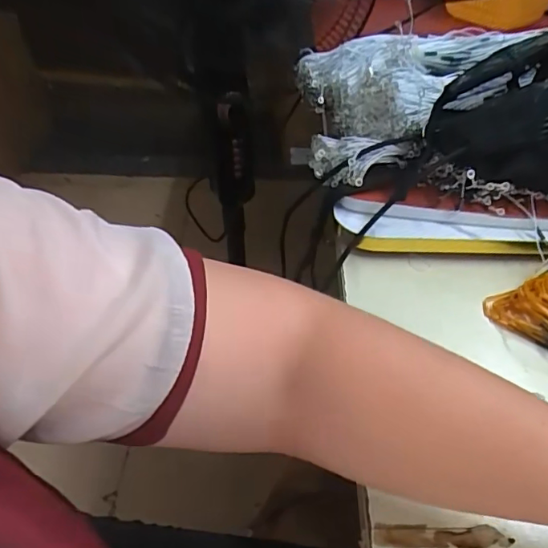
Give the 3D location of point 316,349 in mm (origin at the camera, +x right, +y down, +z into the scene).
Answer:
(22, 39, 257)

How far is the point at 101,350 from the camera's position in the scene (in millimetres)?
209

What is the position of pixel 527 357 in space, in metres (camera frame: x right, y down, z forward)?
(0.220, 0.072, 0.419)

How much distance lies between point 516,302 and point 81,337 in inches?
14.83

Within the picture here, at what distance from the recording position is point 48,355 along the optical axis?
0.202 meters

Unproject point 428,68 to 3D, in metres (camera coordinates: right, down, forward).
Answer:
(0.188, -0.246, 0.626)

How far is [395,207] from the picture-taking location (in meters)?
0.510

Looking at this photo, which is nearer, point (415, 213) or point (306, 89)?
point (415, 213)

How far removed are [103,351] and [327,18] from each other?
726 mm

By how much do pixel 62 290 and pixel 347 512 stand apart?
1.961 ft

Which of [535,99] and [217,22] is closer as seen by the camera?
[535,99]

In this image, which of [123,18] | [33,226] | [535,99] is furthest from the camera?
[123,18]

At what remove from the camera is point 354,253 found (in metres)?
0.514

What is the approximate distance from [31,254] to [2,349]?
3.5cm

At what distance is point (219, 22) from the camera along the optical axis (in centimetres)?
76.8

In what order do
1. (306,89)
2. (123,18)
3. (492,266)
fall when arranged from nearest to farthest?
(492,266) < (306,89) < (123,18)

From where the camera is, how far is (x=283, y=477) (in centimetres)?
70.4

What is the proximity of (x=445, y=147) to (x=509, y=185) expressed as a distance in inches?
2.89

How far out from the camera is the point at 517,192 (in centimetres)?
50.3

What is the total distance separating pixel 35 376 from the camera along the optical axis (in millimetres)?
203

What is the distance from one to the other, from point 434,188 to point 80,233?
395 millimetres

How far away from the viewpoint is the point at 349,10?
751mm

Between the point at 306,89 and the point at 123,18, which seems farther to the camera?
the point at 123,18
